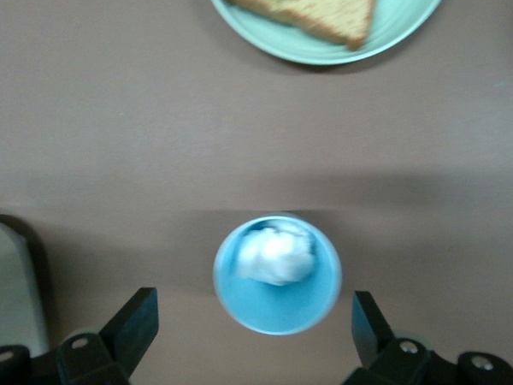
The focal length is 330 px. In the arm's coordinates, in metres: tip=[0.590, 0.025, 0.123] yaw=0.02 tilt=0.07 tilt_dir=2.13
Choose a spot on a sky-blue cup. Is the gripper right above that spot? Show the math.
Sky-blue cup: at (303, 304)
Going straight down, the gripper lands at: (266, 265)
Offset right in the image ≈ 0.025 m
Offset up in the image ≈ -0.026 m
Image right, in the arm's axes = (cos(yaw), sin(yaw)) = (cos(0.02), sin(0.02)) = (1.000, 0.020)
Image up, in the arm's axes = (-sin(yaw), cos(yaw)) = (-0.020, 1.000)
Move = offset right * image right + offset up * image up = 0.025 * (1.000, 0.020) + (-0.026) * (-0.020, 1.000) = (0.026, -0.025) m
Target = tip + move = (0.590, 0.025) + (0.026, -0.025) = (0.616, 0.000) m
Distance to move = sqrt(0.026^2 + (-0.025)^2) = 0.036 m
Lined up (within 0.02 m)? 0.036 >= 0.02, so no
